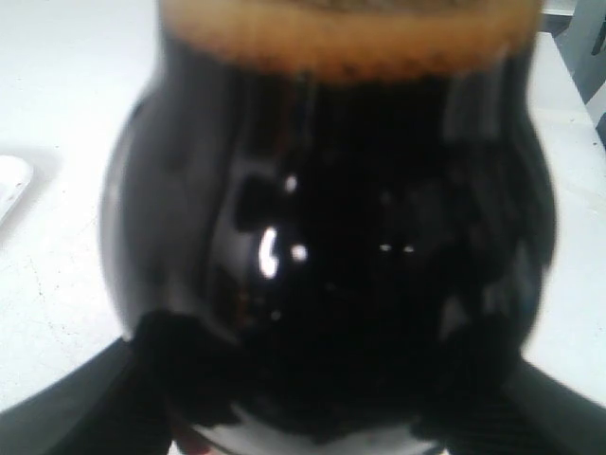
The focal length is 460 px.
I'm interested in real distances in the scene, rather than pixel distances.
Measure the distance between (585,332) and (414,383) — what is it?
19.4cm

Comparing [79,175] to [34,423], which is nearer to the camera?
[34,423]

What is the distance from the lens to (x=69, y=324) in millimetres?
233

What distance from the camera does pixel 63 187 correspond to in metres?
0.32

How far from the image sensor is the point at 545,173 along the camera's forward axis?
325mm

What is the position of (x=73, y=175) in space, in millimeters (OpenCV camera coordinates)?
(-160, -21, 329)

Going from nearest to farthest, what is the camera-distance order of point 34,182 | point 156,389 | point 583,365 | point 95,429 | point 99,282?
point 95,429 → point 156,389 → point 583,365 → point 99,282 → point 34,182

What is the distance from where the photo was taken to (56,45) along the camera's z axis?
510mm

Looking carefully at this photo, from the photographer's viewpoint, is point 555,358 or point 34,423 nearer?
point 34,423

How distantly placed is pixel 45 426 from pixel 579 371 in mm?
222

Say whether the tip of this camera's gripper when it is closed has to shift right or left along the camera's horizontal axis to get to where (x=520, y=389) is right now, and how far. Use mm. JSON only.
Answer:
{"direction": "right", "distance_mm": 34}

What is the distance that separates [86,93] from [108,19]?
7.89 inches

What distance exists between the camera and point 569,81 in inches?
17.28

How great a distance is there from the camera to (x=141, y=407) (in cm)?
8.2

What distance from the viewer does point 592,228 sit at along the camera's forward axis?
0.28 m

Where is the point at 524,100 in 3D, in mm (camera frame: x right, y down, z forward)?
(195, -93, 412)

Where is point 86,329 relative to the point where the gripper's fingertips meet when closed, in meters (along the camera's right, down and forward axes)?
(-0.107, 0.028, 0.111)

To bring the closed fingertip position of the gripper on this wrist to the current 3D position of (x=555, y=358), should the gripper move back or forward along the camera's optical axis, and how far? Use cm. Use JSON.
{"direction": "forward", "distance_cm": 9.7}

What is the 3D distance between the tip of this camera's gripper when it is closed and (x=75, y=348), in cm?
15.4

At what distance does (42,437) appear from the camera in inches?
2.44

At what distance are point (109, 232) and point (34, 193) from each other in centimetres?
7.1

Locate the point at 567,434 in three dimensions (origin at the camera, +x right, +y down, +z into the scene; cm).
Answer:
(3.6, 3.1, 6.3)

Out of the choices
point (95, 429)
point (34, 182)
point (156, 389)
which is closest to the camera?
point (95, 429)

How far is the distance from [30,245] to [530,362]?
27.5 centimetres

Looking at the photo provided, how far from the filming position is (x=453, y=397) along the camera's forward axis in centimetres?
8.1

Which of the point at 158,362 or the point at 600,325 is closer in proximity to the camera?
the point at 158,362

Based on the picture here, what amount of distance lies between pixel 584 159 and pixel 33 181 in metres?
0.39
